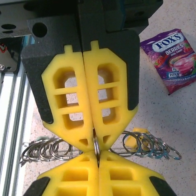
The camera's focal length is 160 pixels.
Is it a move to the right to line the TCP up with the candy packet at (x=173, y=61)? yes
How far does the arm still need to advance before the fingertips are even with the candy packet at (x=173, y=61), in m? Estimated 0.345 m.
